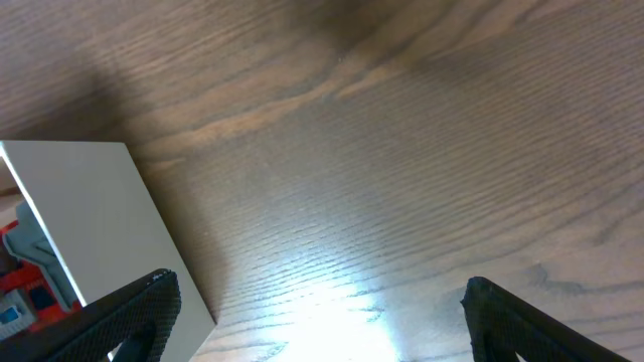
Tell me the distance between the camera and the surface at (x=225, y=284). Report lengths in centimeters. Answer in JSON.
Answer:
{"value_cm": 28.7}
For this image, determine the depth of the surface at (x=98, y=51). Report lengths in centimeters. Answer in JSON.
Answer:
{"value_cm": 28.0}
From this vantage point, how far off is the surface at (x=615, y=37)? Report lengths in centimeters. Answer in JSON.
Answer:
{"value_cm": 23.6}
